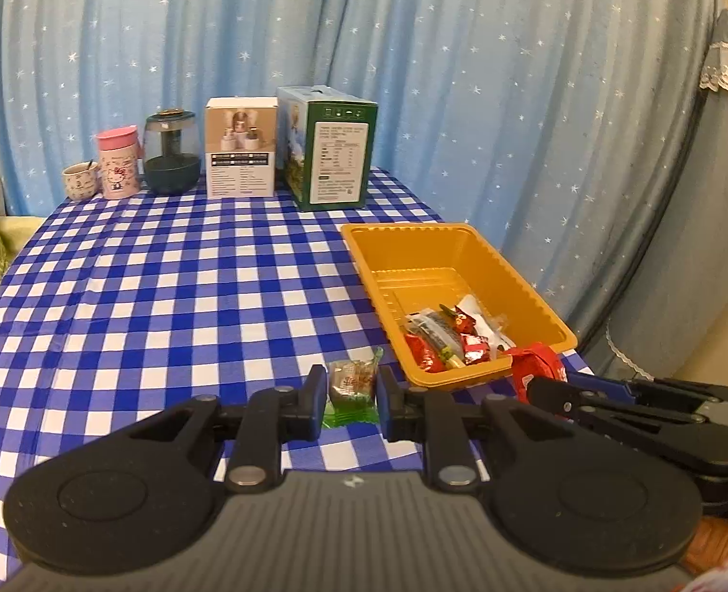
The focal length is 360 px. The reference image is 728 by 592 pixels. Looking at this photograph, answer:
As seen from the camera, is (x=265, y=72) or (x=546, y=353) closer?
(x=546, y=353)

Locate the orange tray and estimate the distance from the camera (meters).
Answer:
(459, 232), 0.525 meters

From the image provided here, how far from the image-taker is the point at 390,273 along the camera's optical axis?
20.11 inches

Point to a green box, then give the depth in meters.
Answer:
[337,155], 0.577 meters

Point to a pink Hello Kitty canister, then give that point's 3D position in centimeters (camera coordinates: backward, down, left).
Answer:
(119, 163), at (-55.1, -26.0, 48.1)

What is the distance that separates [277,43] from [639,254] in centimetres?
132.5

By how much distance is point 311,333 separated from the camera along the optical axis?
1.307ft

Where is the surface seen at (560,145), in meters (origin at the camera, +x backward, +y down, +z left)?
(-0.877, -0.440, -0.587)

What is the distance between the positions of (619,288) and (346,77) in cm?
120.0

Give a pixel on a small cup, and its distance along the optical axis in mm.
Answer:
(81, 180), 536 mm

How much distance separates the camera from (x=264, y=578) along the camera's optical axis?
0.037 metres

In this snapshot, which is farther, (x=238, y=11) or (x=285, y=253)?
(x=238, y=11)

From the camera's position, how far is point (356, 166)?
60.5cm

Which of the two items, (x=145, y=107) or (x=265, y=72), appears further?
(x=145, y=107)

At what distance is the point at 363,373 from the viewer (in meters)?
0.145

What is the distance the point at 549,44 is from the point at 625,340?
0.999 metres

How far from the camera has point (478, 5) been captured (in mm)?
643

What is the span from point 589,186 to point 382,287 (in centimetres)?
88.8

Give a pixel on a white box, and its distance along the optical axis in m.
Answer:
(241, 148), 0.586 m

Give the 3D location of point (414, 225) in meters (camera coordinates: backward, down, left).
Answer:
(-0.507, -0.101, -0.073)

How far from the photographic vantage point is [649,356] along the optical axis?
931 millimetres

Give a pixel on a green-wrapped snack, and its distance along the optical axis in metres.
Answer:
(352, 391), 0.140 metres

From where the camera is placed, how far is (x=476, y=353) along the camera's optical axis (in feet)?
1.187
